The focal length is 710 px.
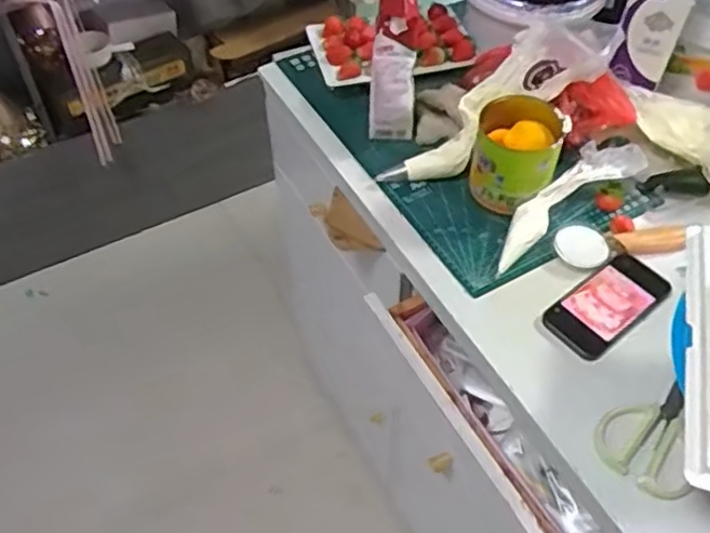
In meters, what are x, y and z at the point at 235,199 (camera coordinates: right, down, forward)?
(-0.345, -0.193, 2.042)

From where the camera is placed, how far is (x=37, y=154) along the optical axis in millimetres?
1648

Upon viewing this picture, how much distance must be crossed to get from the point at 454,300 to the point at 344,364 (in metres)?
0.933

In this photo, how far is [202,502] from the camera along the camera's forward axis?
1.684 metres

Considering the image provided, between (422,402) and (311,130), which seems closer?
(311,130)

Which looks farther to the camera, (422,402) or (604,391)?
(422,402)

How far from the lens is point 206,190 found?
2.015 m

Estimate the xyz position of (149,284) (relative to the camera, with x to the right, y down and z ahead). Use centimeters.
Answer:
(-54.3, 4.8, 188.5)

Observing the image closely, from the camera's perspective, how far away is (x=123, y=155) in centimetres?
173.5

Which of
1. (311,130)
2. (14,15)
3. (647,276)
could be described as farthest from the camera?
(14,15)

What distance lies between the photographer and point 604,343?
0.757 metres

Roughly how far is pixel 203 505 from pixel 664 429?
124.5 cm

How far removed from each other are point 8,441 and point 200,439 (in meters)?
0.482

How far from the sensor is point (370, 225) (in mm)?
931

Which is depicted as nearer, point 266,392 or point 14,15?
point 14,15

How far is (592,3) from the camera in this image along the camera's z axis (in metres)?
1.016

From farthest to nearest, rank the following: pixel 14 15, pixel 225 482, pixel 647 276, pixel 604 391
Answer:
pixel 225 482 > pixel 14 15 > pixel 647 276 > pixel 604 391

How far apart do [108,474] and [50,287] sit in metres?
0.499

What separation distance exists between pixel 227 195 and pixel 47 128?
21.06 inches

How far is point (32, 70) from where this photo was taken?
166.1 cm

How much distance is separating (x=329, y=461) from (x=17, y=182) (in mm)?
967

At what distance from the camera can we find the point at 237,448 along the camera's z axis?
173.6 centimetres

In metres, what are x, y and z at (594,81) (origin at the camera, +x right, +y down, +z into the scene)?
(0.310, -0.239, 0.909)
